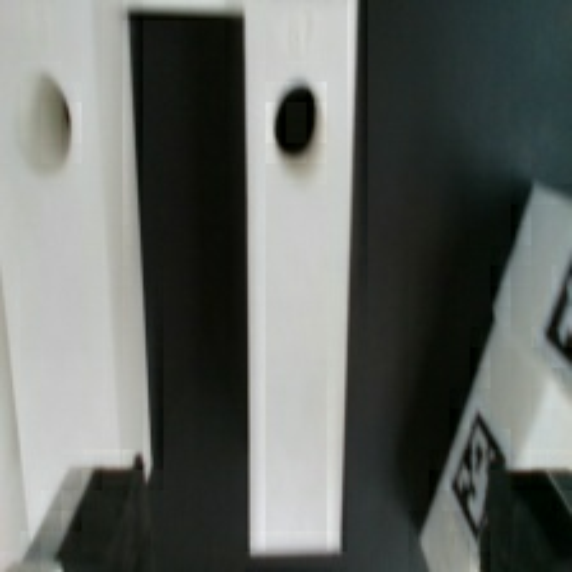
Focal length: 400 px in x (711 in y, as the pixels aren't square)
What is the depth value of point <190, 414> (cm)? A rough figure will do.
about 16 cm
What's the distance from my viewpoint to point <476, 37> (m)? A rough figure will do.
about 0.14 m
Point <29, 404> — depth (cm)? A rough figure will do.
about 12 cm
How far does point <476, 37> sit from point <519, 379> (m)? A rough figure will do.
about 0.07 m
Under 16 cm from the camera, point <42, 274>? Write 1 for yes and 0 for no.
1
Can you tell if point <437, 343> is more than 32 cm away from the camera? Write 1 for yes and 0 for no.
0
